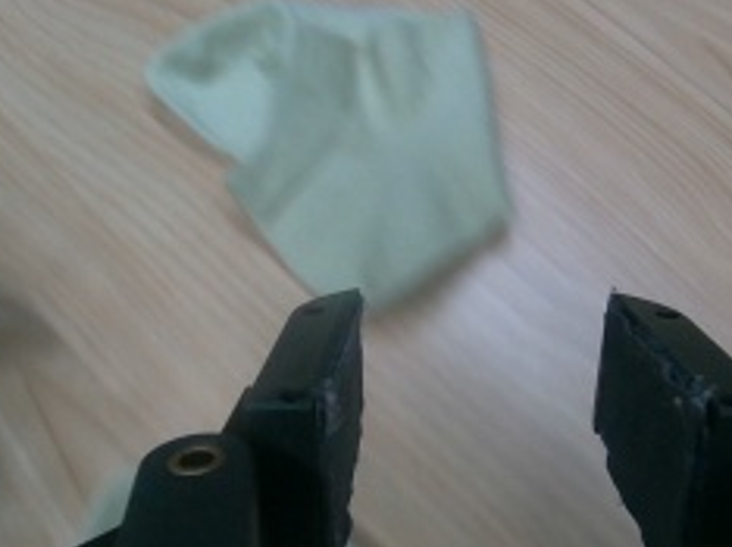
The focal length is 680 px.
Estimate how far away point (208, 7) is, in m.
0.245
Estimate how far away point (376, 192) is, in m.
0.199
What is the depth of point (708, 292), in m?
0.190
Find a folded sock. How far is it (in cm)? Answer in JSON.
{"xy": [358, 145], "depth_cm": 20.2}
